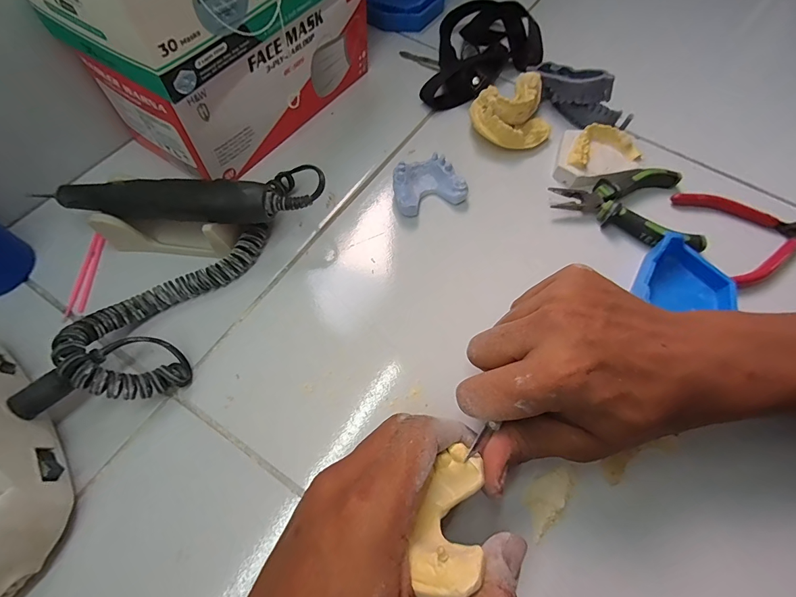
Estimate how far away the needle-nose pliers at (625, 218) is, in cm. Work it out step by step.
Edge pixels: (549, 188), (706, 246)
True size parallel to the image plane ≈ 13.5 cm
Size in the image = sqrt((706 - 549)^2 + (246 - 188)^2) = 167 px
Focal length ≈ 390 px
Depth = focal length * true size / size in the image = 390 * 13.5 / 167 = 31.5 cm
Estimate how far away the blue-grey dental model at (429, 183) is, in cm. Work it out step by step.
Edge pixels: (394, 199), (465, 180)
True size parallel to the image plane ≈ 5.9 cm
Size in the image = sqrt((465 - 394)^2 + (199 - 180)^2) = 73 px
Depth = focal length * true size / size in the image = 390 * 5.9 / 73 = 31.5 cm
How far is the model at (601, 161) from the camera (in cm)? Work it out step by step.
Edge pixels: (556, 156), (640, 156)
True size parallel to the image plane ≈ 7.2 cm
Size in the image = 640 - 556 = 84 px
Depth = focal length * true size / size in the image = 390 * 7.2 / 84 = 33.4 cm
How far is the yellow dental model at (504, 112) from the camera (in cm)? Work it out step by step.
Edge pixels: (472, 126), (550, 126)
True size parallel to the image plane ≈ 6.9 cm
Size in the image = 550 - 472 = 78 px
Depth = focal length * true size / size in the image = 390 * 6.9 / 78 = 34.5 cm
